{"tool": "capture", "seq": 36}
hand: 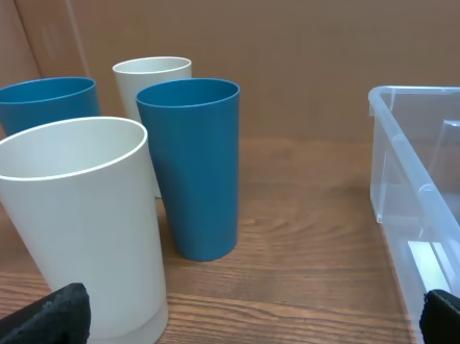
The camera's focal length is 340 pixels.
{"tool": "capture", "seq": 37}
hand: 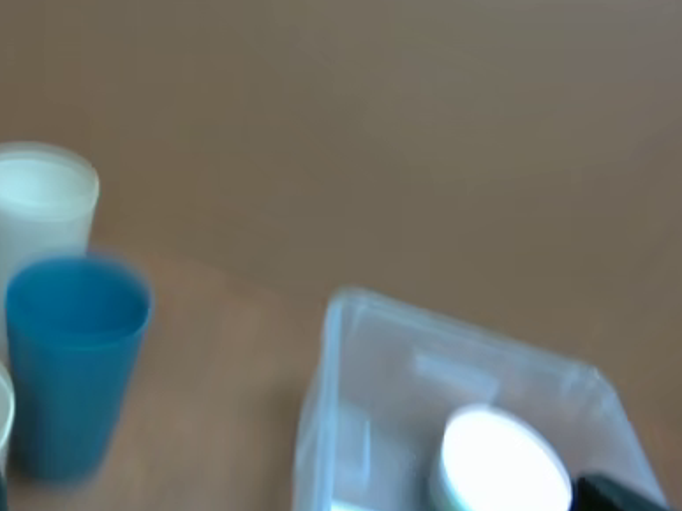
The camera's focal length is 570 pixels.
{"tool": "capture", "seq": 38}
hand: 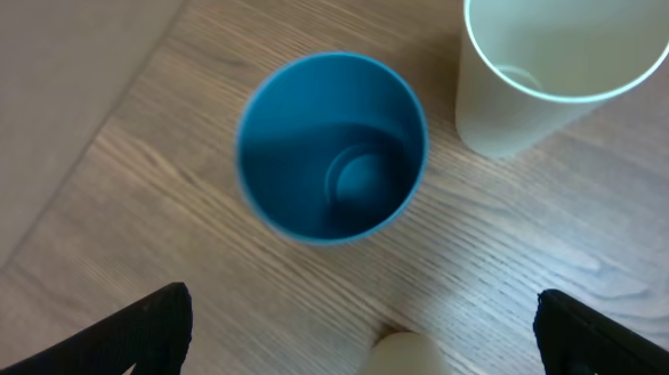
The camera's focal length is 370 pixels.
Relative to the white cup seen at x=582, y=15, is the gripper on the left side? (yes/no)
yes

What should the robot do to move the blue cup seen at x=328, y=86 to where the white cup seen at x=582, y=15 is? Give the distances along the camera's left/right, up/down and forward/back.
145 mm to the right; 40 mm up; 3 mm back

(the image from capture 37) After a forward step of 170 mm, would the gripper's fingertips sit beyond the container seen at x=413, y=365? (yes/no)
no

